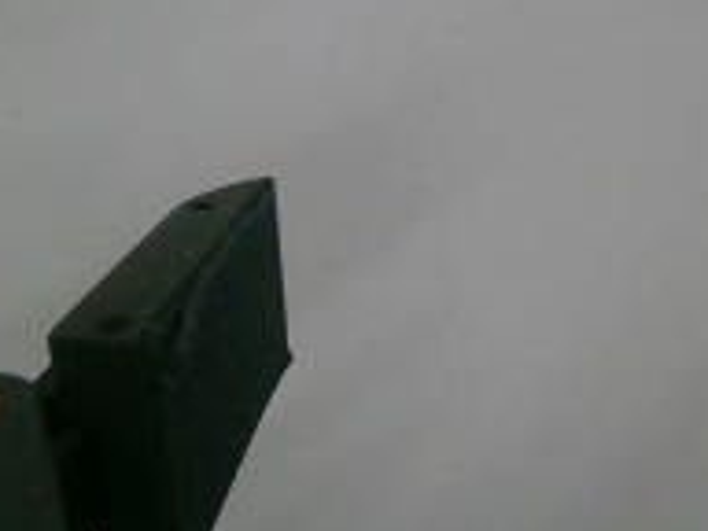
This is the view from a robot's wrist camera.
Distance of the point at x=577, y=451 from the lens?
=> The depth is 18 cm.
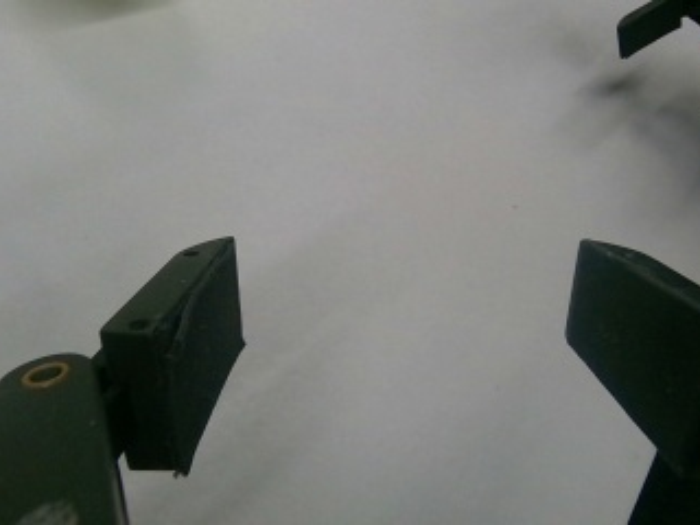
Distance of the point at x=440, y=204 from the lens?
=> The depth is 23 cm.
